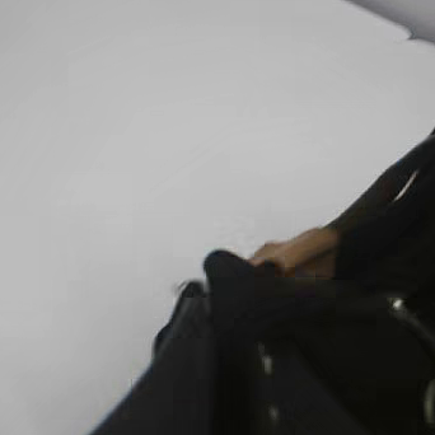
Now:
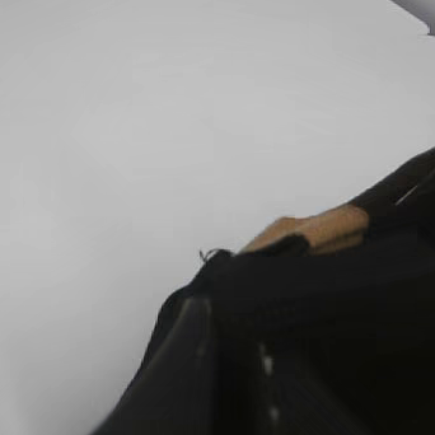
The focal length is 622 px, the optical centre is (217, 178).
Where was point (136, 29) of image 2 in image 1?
[121, 72]
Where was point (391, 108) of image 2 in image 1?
[379, 116]
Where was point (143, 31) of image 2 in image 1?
[127, 72]
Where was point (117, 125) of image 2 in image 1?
[111, 167]
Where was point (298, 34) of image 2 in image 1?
[280, 56]
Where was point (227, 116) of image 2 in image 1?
[217, 145]
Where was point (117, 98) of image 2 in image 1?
[108, 141]
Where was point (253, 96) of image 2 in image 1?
[242, 121]
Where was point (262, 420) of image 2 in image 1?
on the gripper
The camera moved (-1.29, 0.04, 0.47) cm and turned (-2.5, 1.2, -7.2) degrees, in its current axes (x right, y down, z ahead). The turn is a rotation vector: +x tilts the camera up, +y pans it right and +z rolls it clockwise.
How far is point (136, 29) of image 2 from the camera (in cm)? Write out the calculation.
Match in image 1: (121, 72)
Lens distortion: small
With the camera's turn undone = (121, 72) rotated by (2.5, -1.2, 7.2) degrees = (123, 31)
Shift in x = 123 - 136 = -13 px
Pixels from centre = 123 - 217 = -94 px
Depth = (focal length * move right - pixels from centre * move ahead) / shift = (622 * (-1.29) - (-94) * 0.47) / (-13) = (-802.38 - (-44.18)) / (-13) = -758.2 / (-13) = 58.3 cm
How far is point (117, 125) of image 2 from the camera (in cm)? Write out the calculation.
Match in image 1: (111, 167)
Lens distortion: small
With the camera's turn undone = (111, 167) rotated by (2.5, -1.2, 7.2) degrees = (101, 126)
Shift in x = 101 - 117 = -16 px
Pixels from centre = 101 - 217 = -116 px
Depth = (focal length * move right - pixels from centre * move ahead) / shift = (622 * (-1.29) - (-116) * 0.47) / (-16) = (-802.38 - (-54.52)) / (-16) = -747.86 / (-16) = 46.7 cm
